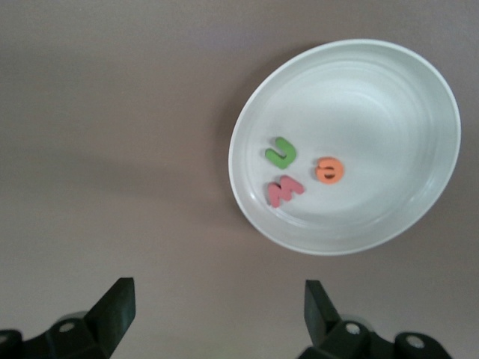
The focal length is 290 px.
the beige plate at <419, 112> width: 19.6 cm.
